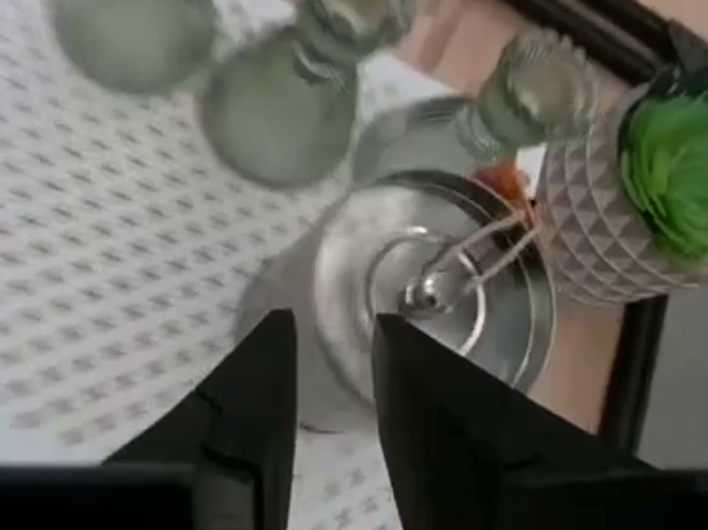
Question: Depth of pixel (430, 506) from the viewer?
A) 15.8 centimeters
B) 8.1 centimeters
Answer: B

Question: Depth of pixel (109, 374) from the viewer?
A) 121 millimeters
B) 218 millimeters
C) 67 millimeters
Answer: B

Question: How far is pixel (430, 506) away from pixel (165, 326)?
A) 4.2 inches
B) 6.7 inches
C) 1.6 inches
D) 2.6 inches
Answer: B

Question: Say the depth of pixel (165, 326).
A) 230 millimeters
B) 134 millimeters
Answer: A

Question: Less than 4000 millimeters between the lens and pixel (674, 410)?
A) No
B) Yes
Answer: B

